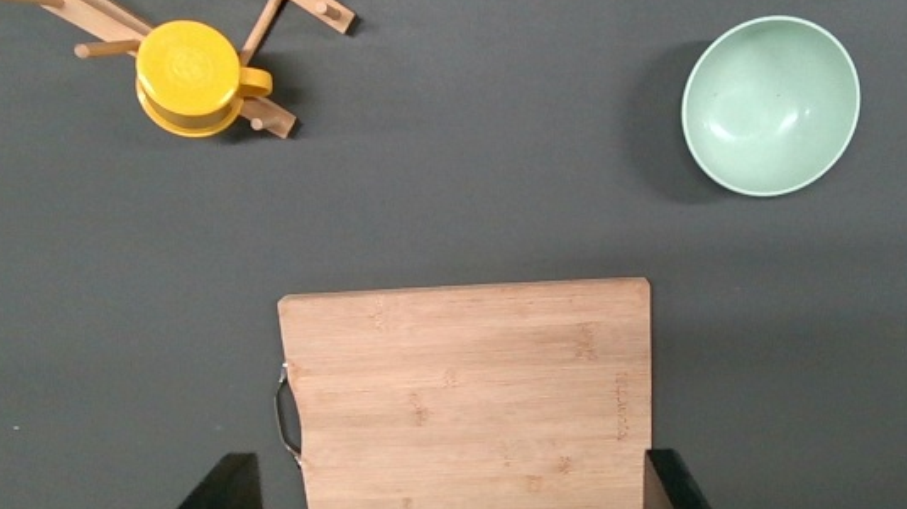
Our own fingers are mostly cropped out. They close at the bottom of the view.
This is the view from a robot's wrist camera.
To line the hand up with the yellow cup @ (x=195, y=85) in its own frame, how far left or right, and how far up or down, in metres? 0.199 metres left, 0.148 metres up
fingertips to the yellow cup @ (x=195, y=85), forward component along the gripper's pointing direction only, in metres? 0.303 metres
